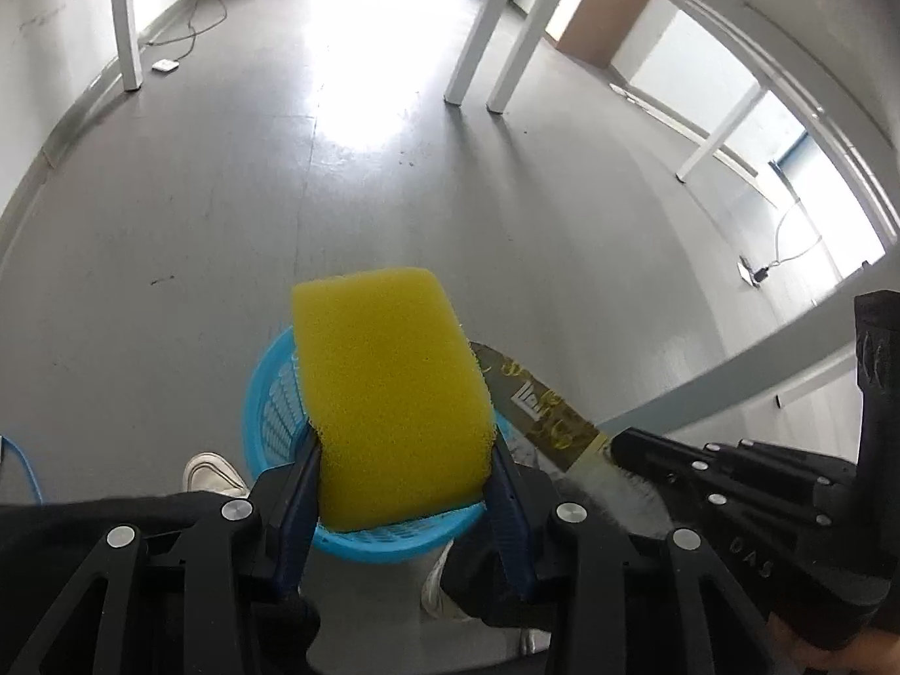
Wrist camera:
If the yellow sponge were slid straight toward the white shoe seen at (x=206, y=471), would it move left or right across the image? left
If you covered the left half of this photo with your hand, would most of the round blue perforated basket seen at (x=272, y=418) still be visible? no
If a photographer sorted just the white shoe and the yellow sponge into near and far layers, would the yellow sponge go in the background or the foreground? the foreground
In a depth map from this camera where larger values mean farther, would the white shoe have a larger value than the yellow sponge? yes
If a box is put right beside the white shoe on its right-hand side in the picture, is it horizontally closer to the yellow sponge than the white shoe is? yes
